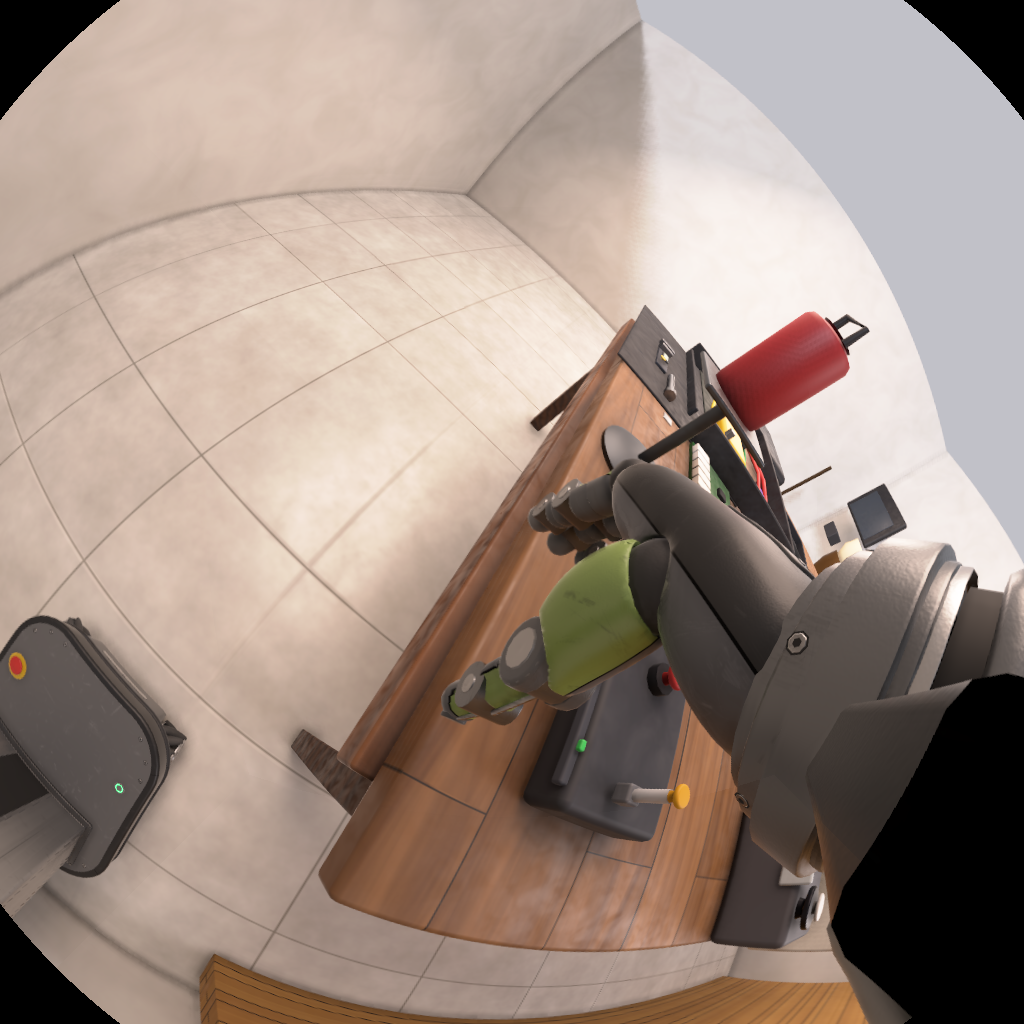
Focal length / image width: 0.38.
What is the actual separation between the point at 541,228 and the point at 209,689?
156.60 inches

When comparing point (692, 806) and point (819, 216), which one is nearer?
point (692, 806)

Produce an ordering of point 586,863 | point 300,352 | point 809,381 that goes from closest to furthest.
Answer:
point 586,863 < point 809,381 < point 300,352

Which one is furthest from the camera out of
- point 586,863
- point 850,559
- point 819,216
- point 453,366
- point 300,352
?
point 819,216

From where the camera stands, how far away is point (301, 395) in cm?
110.9

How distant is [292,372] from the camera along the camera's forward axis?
1.116 m

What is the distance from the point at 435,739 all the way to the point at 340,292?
1754 millimetres

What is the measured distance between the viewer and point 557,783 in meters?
0.240

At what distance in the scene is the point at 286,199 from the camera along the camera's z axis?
4.648 ft

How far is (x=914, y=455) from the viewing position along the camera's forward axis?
2.547 meters

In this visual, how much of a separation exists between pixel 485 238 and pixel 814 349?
10.175 feet

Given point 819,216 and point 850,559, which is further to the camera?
point 819,216

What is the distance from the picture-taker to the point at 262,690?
2.365 ft

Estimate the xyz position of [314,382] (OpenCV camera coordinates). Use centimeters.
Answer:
(-67.4, -44.2, 115.9)

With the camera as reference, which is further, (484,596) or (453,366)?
(453,366)

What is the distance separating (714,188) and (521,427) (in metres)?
2.886

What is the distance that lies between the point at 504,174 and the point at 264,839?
452.7 centimetres

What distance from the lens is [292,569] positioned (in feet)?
2.944

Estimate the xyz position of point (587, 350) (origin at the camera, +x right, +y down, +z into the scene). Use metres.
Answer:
(0.564, -1.207, 2.700)

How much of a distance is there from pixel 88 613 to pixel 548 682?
108.3 centimetres

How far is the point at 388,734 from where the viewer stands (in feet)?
0.895

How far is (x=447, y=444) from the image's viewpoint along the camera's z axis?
1.427 meters

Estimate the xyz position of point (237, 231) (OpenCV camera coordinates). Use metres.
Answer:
(-1.272, -1.299, 1.143)
